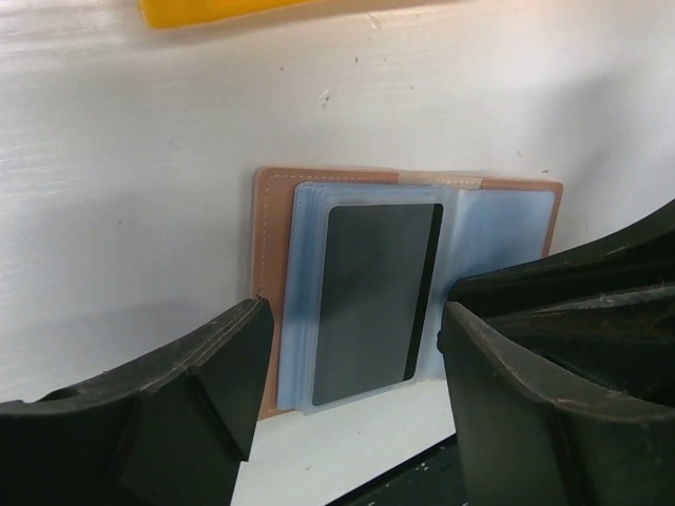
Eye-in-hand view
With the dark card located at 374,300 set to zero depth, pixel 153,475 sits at -11.7 centimetres.
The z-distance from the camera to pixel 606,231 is 26.4 centimetres.
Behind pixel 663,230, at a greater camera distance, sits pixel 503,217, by 4.9 centimetres.
